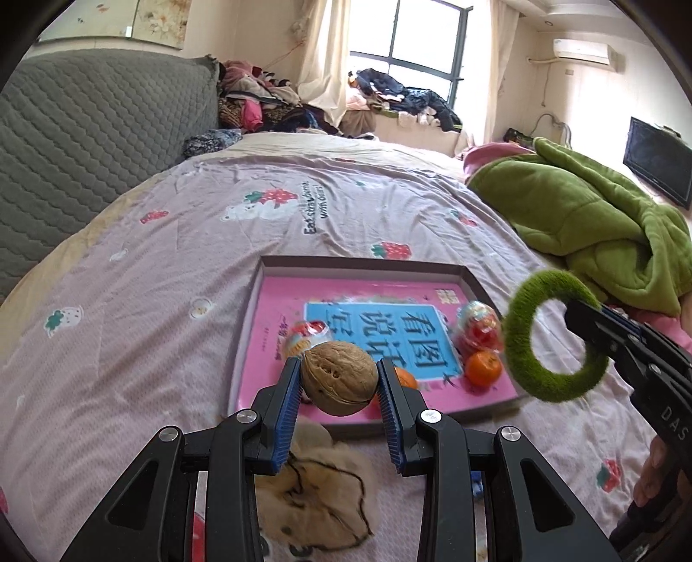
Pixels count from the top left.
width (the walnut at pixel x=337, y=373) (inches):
1.3
